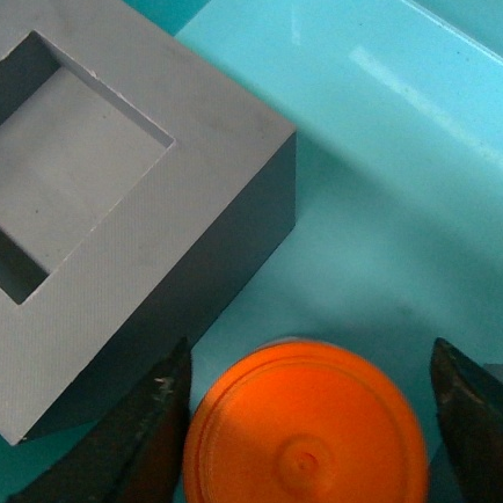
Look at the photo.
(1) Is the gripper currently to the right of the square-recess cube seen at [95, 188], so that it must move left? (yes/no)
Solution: yes
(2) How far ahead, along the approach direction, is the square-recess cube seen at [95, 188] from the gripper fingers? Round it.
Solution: 4 centimeters
